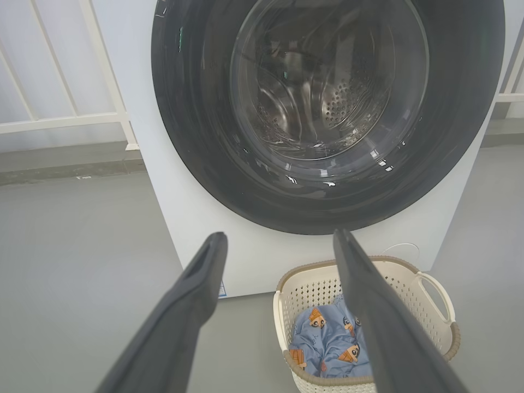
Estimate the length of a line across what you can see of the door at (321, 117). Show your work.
Physical size ≈ 46.3 cm
Endpoints: (161, 117), (484, 117)
Size in pixels = 484 − 161 = 323 px
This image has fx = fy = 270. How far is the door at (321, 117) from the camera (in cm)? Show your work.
Distance from the camera = focal length × physical size ÷ size in pixels = 270 × 46.3 ÷ 323 = 38.7 cm
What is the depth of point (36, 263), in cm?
74.0
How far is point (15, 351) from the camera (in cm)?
53.2
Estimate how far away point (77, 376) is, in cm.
49.6
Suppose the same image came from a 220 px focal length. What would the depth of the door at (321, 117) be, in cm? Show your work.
Distance from the camera = focal length × physical size ÷ size in pixels = 220 × 46.3 ÷ 323 = 31.5 cm
